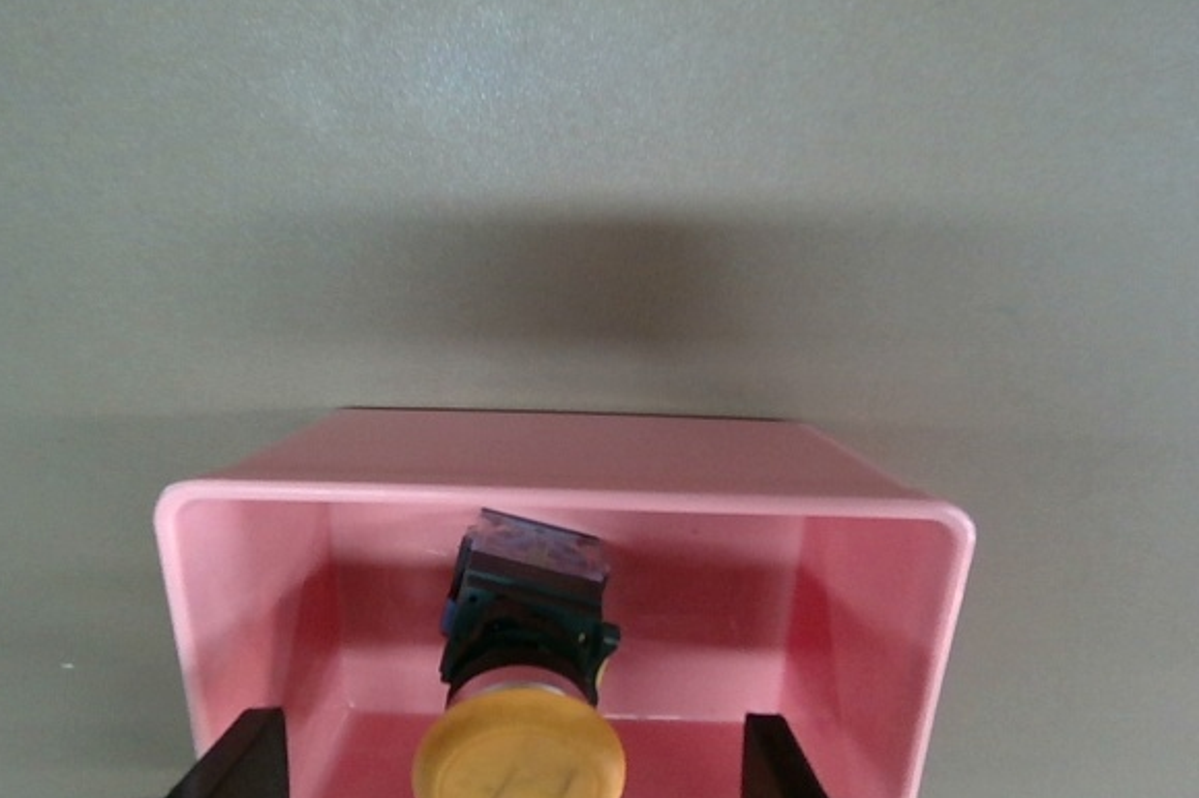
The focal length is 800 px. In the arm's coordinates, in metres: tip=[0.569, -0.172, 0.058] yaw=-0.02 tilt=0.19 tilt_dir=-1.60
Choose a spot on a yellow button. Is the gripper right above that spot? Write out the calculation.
Yellow button: at (521, 765)
Going straight down, the gripper lands at: (523, 734)
Error right in the picture ≈ 0.002 m
Error up in the picture ≈ 0.009 m (measured in the arm's xy plane; from this camera angle, the point appears below the landing spot)
Picture right, in the arm's axes = (cos(yaw), sin(yaw)) = (cos(-0.02), sin(-0.02)) = (1.000, -0.020)
Picture up, in the arm's axes = (-sin(yaw), cos(yaw)) = (0.020, 1.000)
Move = error right × picture right + error up × picture up = 0.002 × (1.000, -0.020) + 0.009 × (0.020, 1.000) = (0.002, 0.009) m
New position = tip + move = (0.569, -0.172) + (0.002, 0.009) = (0.571, -0.163) m
Length of the move = √(0.002² + 0.009²) = 0.009 m
Lined up (within 0.02 m)? 0.009 < 0.02, so yes
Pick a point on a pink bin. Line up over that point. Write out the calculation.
Pink bin: at (788, 584)
Going straight down, the gripper lands at: (523, 734)
Error right in the picture ≈ 0.071 m
Error up in the picture ≈ 0.001 m
Picture right, in the arm's axes = (cos(yaw), sin(yaw)) = (cos(-0.02), sin(-0.02)) = (1.000, -0.020)
Picture up, in the arm's axes = (-sin(yaw), cos(yaw)) = (0.020, 1.000)
Move = error right × picture right + error up × picture up = 0.071 × (1.000, -0.020) + 0.001 × (0.020, 1.000) = (0.071, 0.000) m
New position = tip + move = (0.569, -0.172) + (0.071, 0.000) = (0.640, -0.172) m
Length of the move = √(0.071² + 0.000²) = 0.071 m
Already lined up (within 0.02 m)? 0.071 ≥ 0.02, so no
